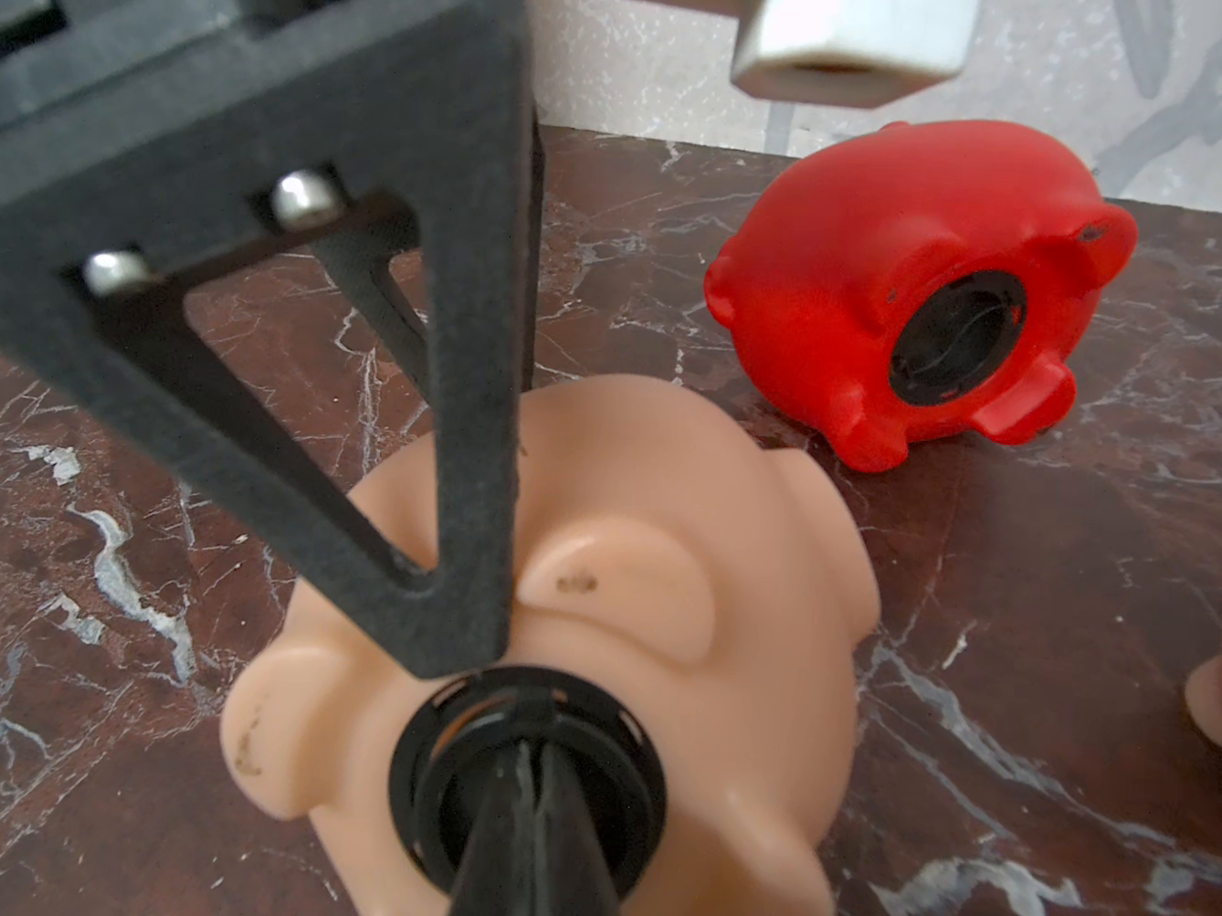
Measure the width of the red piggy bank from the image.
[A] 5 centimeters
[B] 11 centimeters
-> B
